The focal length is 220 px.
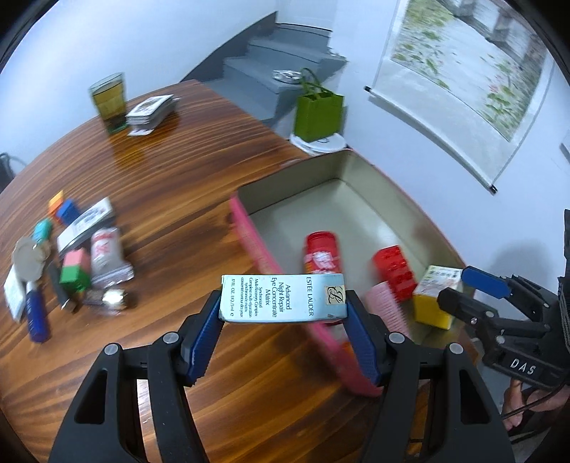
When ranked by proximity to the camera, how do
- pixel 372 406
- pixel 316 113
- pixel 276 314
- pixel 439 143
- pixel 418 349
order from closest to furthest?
pixel 418 349, pixel 276 314, pixel 372 406, pixel 439 143, pixel 316 113

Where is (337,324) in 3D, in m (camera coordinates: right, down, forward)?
(0.055, 0.083, 0.195)

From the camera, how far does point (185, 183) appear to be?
27.6cm

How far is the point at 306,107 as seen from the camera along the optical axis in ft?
3.09

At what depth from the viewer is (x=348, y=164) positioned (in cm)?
27.7

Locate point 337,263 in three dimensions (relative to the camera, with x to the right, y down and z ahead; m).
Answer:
(0.053, 0.023, 0.200)

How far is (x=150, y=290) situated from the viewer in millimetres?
193

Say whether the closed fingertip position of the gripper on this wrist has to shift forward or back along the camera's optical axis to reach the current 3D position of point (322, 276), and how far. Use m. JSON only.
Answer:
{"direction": "back", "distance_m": 0.020}

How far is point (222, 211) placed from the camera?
0.843 feet

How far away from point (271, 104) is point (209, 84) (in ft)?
2.54

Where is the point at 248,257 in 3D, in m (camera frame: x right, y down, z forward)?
(-0.034, 0.020, 0.227)

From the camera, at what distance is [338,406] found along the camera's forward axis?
15.2 centimetres

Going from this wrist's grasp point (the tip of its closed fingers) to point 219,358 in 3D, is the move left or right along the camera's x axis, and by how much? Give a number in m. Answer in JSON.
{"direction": "left", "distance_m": 0.054}

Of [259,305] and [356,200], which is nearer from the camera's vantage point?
[259,305]

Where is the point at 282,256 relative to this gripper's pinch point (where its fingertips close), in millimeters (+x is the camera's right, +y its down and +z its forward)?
(2, -15, 99)

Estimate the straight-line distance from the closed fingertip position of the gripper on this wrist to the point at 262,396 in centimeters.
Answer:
10.7

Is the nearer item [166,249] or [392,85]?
[166,249]

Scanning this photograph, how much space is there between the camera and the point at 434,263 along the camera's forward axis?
0.736 feet

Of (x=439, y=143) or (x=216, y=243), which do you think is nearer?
(x=216, y=243)

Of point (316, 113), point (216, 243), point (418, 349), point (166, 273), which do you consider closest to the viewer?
point (418, 349)

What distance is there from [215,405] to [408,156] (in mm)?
1198

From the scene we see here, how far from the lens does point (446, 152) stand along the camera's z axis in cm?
72.2

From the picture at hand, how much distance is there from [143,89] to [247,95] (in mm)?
887

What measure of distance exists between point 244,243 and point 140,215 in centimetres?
14.7

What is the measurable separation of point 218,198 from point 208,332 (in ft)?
0.69

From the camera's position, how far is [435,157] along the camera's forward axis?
787mm

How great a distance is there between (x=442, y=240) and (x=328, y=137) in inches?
44.51
